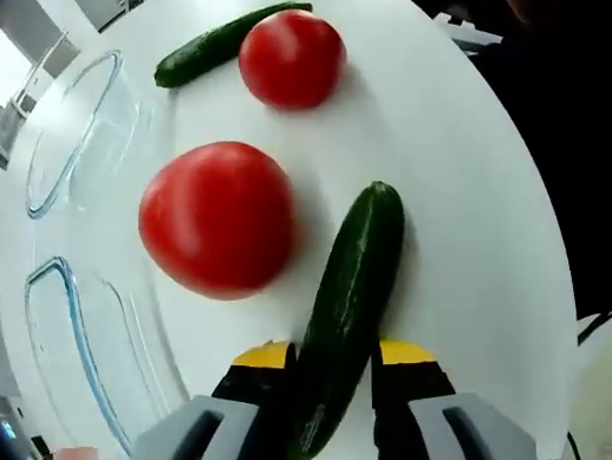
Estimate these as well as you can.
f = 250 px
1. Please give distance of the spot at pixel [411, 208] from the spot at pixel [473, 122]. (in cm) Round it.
9 centimetres
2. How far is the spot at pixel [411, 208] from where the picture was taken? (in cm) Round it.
13 centimetres
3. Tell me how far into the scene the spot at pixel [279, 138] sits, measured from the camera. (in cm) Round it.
15 centimetres
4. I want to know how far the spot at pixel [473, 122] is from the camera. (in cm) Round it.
14 centimetres
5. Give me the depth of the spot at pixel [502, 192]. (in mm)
124 millimetres
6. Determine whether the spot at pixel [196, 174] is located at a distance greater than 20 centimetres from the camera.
no
